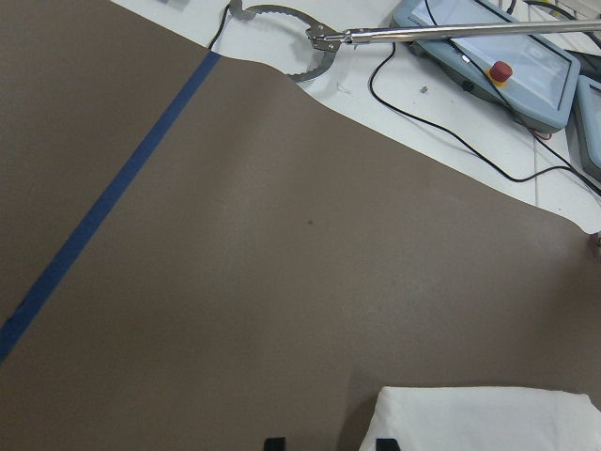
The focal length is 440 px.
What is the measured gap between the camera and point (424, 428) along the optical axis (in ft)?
0.83

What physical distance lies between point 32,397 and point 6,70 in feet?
0.69

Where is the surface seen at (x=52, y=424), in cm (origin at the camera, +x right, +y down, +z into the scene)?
(-11.3, 8.9, 19.8)

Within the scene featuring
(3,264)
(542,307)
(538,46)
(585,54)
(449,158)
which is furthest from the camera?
(585,54)

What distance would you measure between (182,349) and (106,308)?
0.05 metres

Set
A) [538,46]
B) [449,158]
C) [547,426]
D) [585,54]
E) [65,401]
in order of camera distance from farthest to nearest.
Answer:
[585,54] > [538,46] > [449,158] > [547,426] > [65,401]

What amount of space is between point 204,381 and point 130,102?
19.6 cm

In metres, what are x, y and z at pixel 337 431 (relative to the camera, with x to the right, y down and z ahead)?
(0.020, 0.110, 0.237)

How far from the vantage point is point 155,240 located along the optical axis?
0.26 metres

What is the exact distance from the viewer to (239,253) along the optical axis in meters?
0.27

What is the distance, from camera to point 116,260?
0.24m

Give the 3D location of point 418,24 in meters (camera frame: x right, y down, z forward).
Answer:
(0.172, -0.297, 0.639)

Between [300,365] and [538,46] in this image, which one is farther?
[538,46]

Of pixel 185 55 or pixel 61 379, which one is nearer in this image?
pixel 61 379

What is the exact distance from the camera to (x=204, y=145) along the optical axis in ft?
1.00

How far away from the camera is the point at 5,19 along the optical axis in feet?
1.00

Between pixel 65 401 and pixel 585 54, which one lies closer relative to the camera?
pixel 65 401

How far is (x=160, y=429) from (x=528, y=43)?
0.78m

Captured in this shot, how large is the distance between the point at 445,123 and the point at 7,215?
520 mm

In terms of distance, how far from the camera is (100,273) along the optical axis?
239 mm

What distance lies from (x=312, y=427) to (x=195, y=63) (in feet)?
0.91

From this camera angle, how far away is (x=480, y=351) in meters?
0.29

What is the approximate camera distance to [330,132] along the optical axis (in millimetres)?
355
